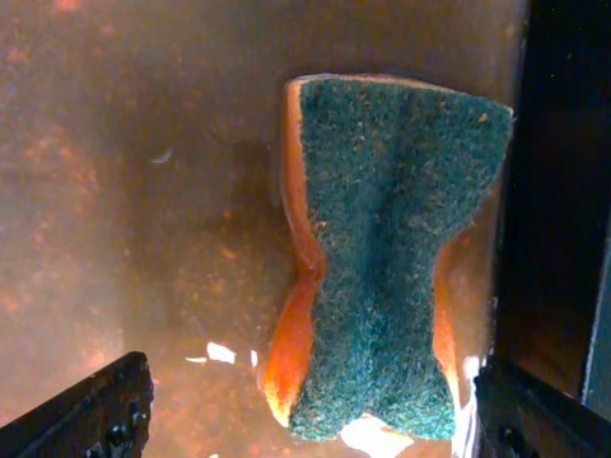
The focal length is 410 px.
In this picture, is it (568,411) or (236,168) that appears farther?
(236,168)

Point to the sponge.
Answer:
(388, 255)

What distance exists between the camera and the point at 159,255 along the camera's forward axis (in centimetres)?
11.8

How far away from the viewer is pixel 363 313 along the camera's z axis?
93 mm

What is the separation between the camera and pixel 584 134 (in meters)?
0.10

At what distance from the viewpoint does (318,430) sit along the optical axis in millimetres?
94

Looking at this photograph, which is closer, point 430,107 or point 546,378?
point 430,107

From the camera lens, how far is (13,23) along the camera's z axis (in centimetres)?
10.5

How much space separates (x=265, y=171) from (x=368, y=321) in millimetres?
49

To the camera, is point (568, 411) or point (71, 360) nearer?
point (568, 411)

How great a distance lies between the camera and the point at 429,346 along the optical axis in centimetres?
9.2

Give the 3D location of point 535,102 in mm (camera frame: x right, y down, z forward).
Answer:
(62, -34, 110)

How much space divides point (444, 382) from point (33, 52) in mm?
130

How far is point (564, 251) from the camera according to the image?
104mm

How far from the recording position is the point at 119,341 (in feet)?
0.40

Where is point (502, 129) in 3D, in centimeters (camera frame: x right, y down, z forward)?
(4.2, -2.2, 8.8)

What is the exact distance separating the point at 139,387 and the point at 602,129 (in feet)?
0.40

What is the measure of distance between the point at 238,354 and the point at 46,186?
71 millimetres
